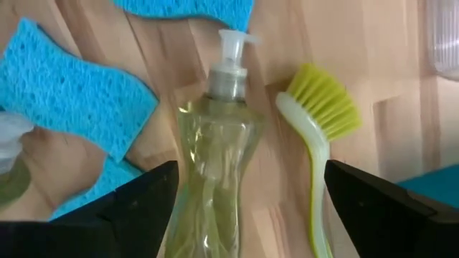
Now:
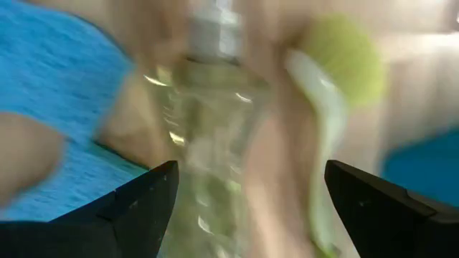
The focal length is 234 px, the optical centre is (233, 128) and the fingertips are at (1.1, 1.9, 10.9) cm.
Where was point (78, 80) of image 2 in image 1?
[121, 113]
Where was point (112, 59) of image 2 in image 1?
[145, 100]
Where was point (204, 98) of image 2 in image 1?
[217, 126]
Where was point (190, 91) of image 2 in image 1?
[208, 120]
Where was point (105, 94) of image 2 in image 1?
[138, 124]
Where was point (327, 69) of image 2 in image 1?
[307, 107]
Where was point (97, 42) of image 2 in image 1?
[136, 88]
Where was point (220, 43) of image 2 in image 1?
[231, 88]
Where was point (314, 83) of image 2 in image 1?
[298, 118]
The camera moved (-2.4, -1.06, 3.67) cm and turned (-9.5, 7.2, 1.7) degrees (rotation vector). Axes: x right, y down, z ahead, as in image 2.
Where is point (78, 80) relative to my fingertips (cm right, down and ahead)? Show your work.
In image 1: (121, 113)
Lens distortion: small
Corrected for the turn = (121, 113) rotated by (9.5, -7.2, -1.7) degrees = (78, 75)
Shift in y = 75 - 80 = -5 px, too small to triangulate
Depth by eye: about 12.7 cm
Right of the camera: about -8.6 cm
Down from the camera: about -2.6 cm
From the fingertips = (right, down, depth) - fingertips = (-8.6, -2.6, 12.7) - (1.1, 1.9, 10.9) = (-9.7, -4.5, 1.8) cm
Would closing now pinch that exact spot? no
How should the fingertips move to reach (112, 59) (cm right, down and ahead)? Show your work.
In image 1: (145, 100)
Lens distortion: small
Corrected for the turn = (145, 100) rotated by (9.5, -7.2, -1.7) degrees = (104, 60)
Shift in x = 104 - 112 = -8 px, too small to triangulate
Depth by eye: about 12.7 cm
Right of the camera = (x - centre x) * depth / focal length = (112 - 233) * 12.7 / 234 = -6.6 cm
Down from the camera = (y - centre y) * depth / focal length = (59 - 128) * 12.7 / 234 = -3.7 cm
From the fingertips = (right, down, depth) - fingertips = (-6.6, -3.7, 12.7) - (1.1, 1.9, 10.9) = (-7.7, -5.6, 1.8) cm
Would closing now pinch that exact spot? no
